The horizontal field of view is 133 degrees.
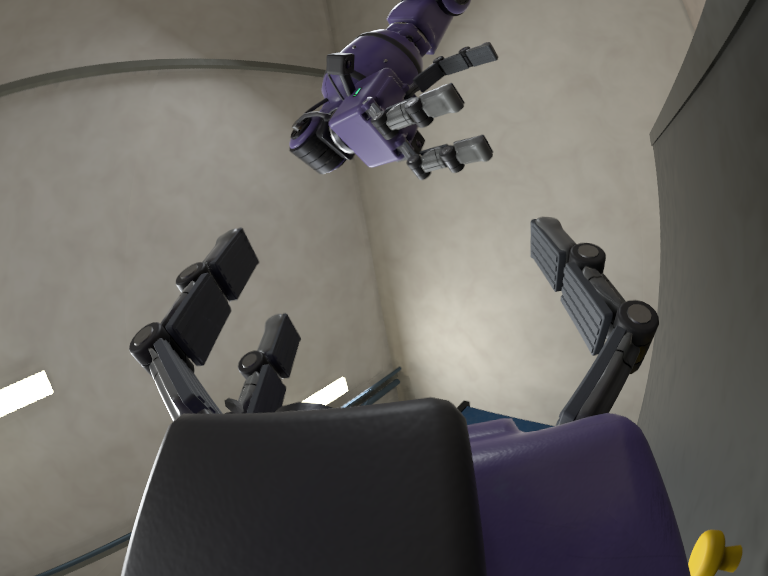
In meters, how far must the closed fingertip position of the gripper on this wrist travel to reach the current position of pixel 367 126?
0.216

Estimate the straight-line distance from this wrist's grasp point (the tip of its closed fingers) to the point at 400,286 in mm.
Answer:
4316

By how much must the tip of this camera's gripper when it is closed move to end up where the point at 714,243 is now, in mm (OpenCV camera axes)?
(379, -40, 90)

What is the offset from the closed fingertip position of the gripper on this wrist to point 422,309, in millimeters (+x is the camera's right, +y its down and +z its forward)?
(501, 295, 4174)

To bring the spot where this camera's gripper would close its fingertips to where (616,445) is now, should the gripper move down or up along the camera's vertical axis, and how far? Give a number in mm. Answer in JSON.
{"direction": "down", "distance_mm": 33}

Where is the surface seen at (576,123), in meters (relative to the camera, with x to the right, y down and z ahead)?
(1.757, -1.501, 2.399)

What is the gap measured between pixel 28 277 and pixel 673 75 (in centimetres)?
570.6

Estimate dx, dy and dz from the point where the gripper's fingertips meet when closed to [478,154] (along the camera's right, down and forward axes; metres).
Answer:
(0.072, -0.099, 0.097)

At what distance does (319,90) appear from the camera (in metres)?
3.776

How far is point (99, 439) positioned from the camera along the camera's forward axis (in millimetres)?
2037

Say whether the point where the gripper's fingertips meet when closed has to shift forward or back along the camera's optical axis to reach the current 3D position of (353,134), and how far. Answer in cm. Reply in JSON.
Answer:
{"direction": "forward", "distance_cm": 17.0}

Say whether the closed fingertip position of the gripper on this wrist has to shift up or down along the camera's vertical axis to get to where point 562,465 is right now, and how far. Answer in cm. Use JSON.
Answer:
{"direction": "down", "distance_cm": 3.5}

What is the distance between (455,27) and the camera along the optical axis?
275.0cm

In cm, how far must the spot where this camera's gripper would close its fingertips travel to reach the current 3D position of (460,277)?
374.7

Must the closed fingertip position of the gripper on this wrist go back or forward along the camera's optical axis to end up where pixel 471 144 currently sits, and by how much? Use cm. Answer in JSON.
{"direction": "forward", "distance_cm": 9.2}

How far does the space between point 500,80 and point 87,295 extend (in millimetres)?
4357

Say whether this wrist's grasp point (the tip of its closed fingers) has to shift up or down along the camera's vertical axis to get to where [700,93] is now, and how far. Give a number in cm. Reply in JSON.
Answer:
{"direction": "up", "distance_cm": 20.3}

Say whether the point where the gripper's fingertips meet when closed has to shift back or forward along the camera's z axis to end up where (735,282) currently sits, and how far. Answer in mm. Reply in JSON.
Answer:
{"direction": "forward", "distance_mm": 25}

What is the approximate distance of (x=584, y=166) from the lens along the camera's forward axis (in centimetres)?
249.3

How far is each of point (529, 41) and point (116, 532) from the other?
6.508 meters
